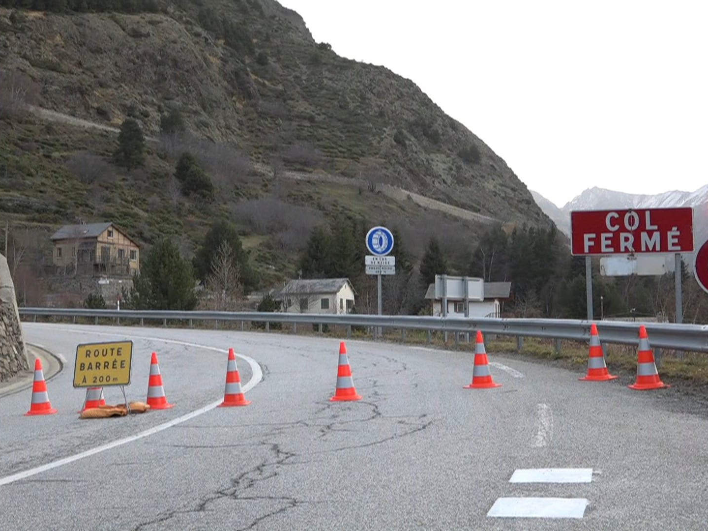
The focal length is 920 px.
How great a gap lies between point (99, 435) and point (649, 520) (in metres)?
6.15

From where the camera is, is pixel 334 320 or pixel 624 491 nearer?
pixel 624 491

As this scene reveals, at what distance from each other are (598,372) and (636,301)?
2208 inches

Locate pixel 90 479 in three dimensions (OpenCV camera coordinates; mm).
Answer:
(-1961, 1595, 6917)

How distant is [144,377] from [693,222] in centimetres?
1009

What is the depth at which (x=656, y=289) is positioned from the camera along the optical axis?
54302mm

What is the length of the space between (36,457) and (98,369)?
3481 mm

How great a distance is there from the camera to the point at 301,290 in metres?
64.5

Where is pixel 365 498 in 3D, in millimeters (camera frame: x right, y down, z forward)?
(73, 1474, 5851)

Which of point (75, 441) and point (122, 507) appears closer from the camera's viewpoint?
point (122, 507)

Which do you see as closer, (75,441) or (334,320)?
(75,441)

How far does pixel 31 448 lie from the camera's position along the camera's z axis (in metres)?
8.77

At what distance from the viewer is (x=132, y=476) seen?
6.95 metres

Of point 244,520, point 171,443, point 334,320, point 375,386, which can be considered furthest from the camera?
point 334,320

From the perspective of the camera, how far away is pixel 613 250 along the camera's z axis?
589 inches

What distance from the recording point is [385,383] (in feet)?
44.2

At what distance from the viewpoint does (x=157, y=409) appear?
37.7 ft

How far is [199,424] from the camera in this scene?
988 cm

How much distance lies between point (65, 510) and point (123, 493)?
498 mm

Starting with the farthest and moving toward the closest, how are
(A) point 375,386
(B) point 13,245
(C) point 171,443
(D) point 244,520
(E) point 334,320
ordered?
(B) point 13,245
(E) point 334,320
(A) point 375,386
(C) point 171,443
(D) point 244,520

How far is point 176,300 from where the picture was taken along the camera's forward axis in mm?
47109

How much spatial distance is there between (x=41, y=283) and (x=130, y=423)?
210 feet

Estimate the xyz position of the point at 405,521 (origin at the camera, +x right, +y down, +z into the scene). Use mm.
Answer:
(289, 1442, 5195)
